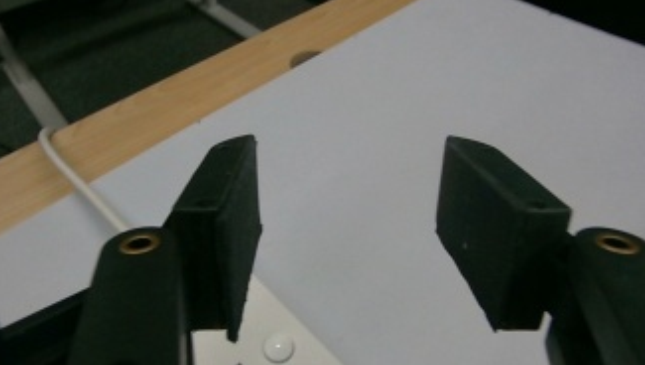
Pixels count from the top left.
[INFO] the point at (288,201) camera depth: 0.313 m
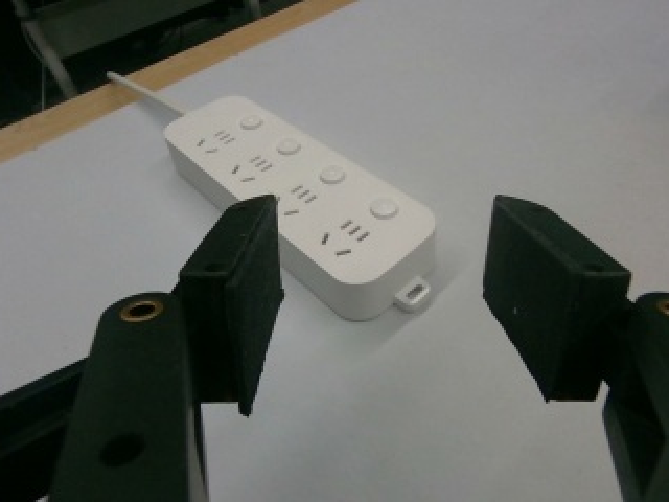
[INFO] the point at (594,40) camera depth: 0.416 m
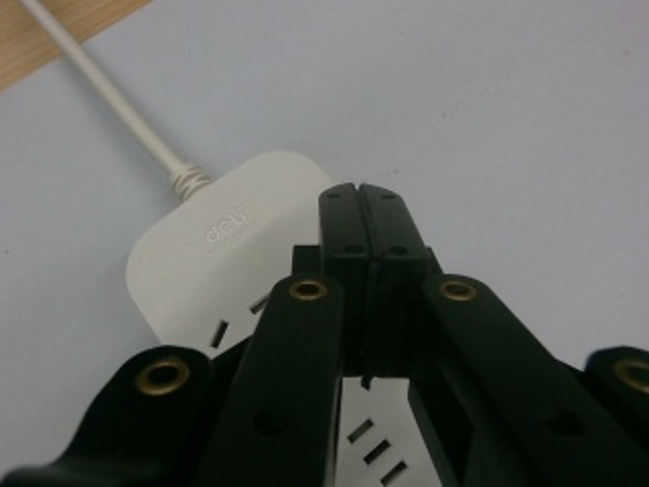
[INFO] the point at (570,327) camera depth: 0.153 m
